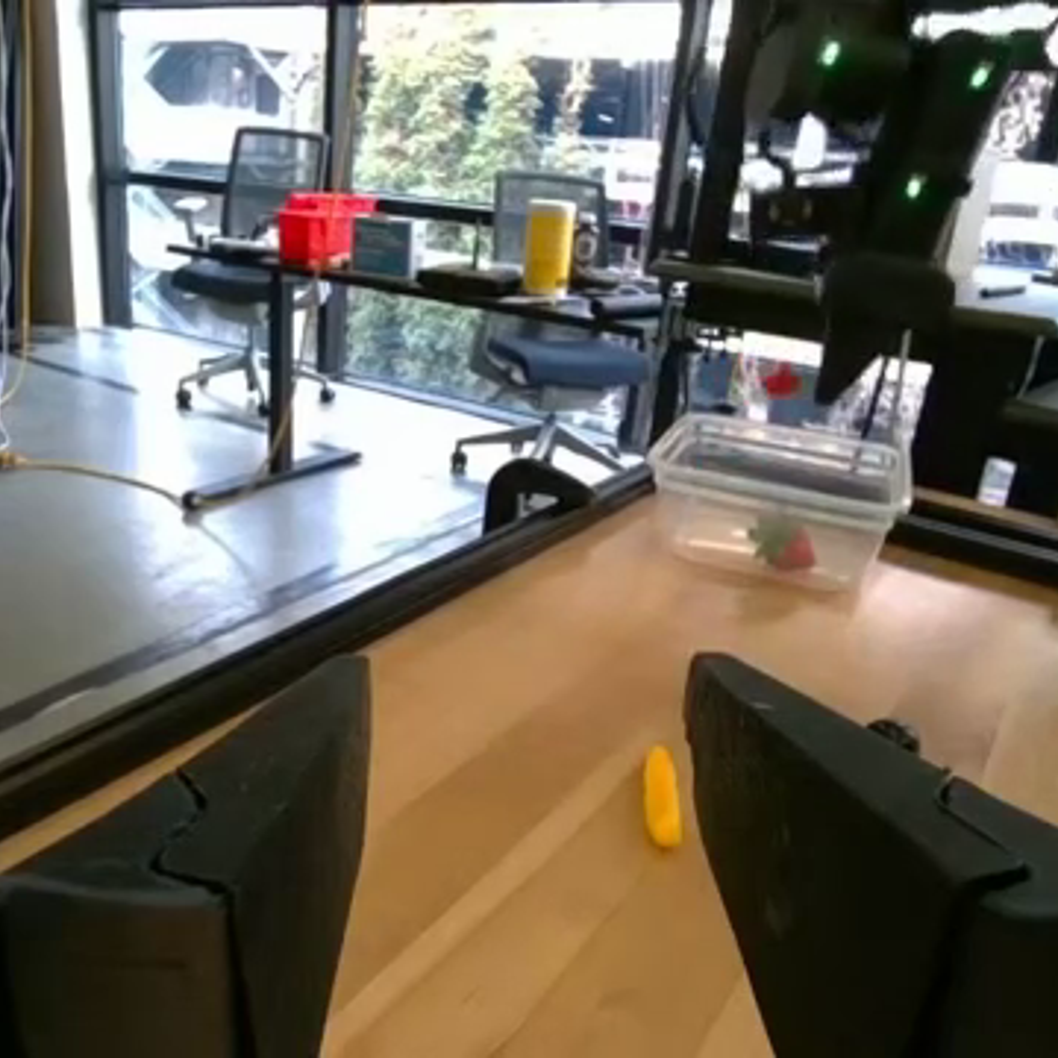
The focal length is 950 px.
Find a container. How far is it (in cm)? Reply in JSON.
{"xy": [780, 495], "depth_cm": 60.1}
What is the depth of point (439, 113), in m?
3.651
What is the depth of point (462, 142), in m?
3.642
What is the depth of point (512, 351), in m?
3.013
